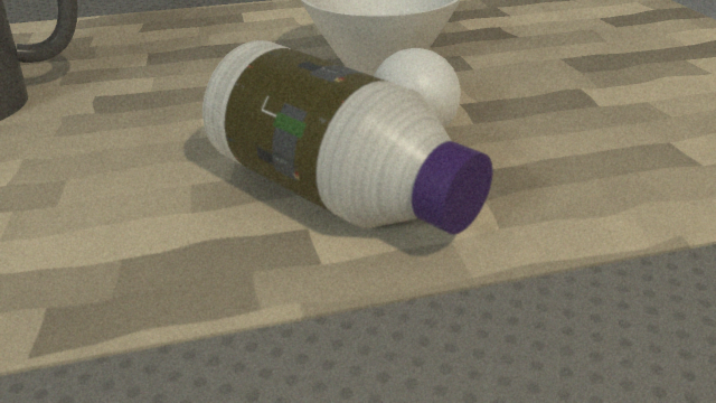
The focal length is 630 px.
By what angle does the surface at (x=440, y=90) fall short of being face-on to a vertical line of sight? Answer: 64°
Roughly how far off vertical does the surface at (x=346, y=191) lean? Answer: 1°
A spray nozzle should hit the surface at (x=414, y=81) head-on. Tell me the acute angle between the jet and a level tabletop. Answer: 40°
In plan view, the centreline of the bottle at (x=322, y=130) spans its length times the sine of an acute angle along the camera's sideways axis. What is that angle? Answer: 47°
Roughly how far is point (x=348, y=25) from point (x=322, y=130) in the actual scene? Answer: 13.3 centimetres
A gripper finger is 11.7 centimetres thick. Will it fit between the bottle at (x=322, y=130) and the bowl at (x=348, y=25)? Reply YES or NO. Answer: NO
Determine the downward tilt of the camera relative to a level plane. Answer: 34°
